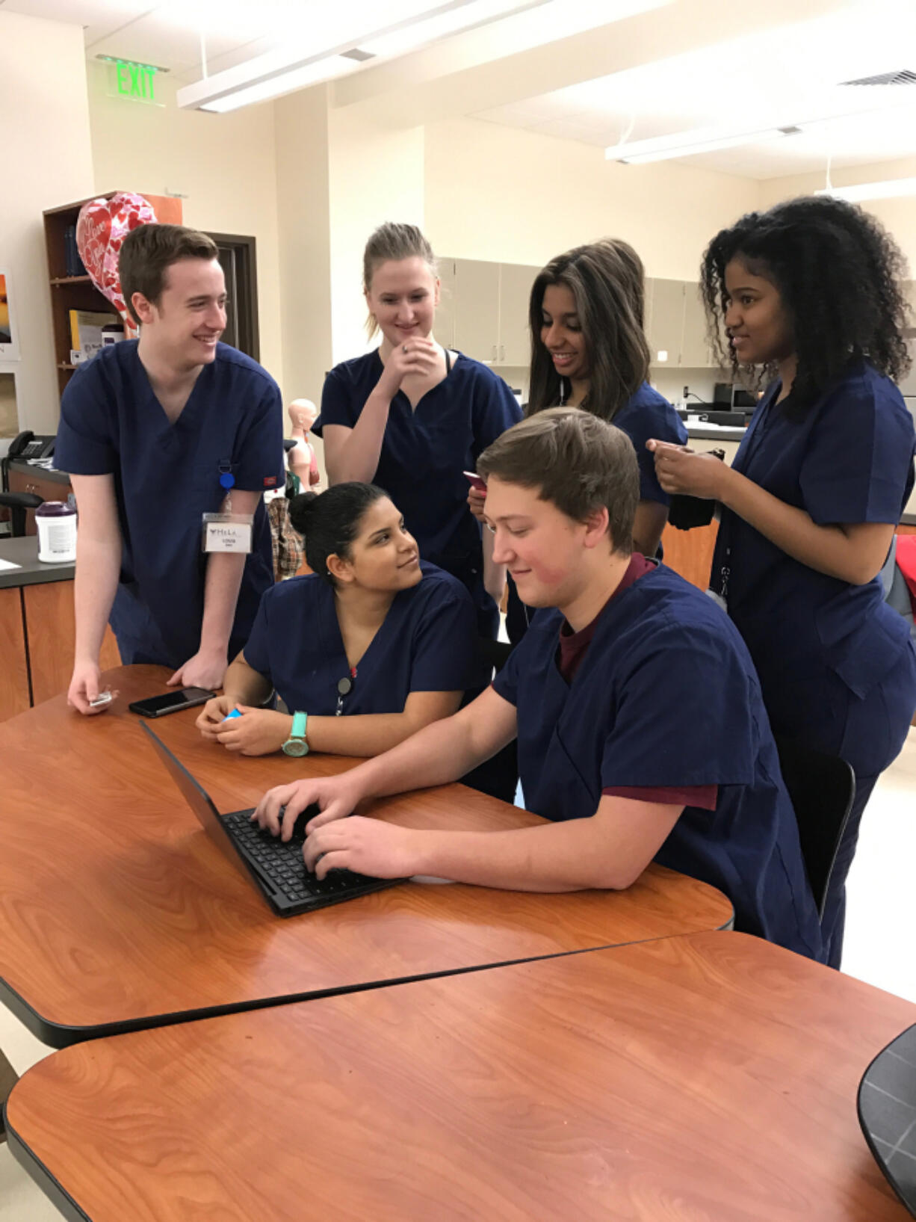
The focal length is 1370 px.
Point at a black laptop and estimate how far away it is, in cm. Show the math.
Position in the image: (267, 850)
Opposite edges: (140, 723), (338, 902)
Span in the image = √((338 − 140)² + (902 − 723)²) = 267 px
True span ≈ 29.6 cm
Distance = focal length × true span / span in the image = 1370 × 29.6 / 267 = 151.9 cm
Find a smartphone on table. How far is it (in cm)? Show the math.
Position in the image: (171, 702)
Opposite edges: (131, 710), (215, 693)
Span in the image = √((215 − 131)² + (710 − 693)²) = 86 px
True span ≈ 12.7 cm
Distance = focal length × true span / span in the image = 1370 × 12.7 / 86 = 202.3 cm
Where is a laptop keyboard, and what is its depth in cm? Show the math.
Position in the image: (287, 860)
Opposite edges: (223, 820), (350, 890)
Span in the image = √((350 − 223)² + (890 − 820)²) = 145 px
True span ≈ 16.5 cm
Distance = focal length × true span / span in the image = 1370 × 16.5 / 145 = 155.9 cm
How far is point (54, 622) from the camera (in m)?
2.91
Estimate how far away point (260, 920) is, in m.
1.46
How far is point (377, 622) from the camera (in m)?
1.97
